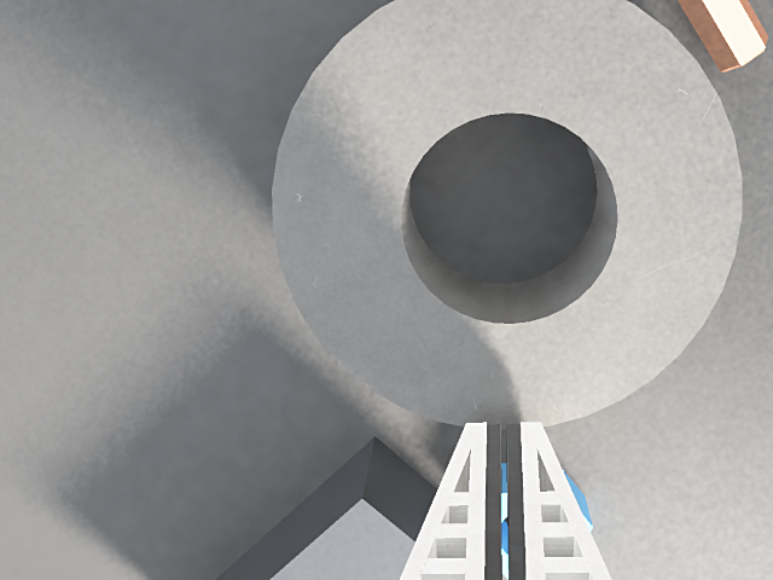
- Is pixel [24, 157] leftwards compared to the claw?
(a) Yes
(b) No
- a
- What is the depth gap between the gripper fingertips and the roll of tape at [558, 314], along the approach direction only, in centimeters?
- 0.8 cm
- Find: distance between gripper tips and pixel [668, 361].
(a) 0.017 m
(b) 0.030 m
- b
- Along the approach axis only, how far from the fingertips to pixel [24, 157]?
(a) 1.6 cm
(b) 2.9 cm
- b
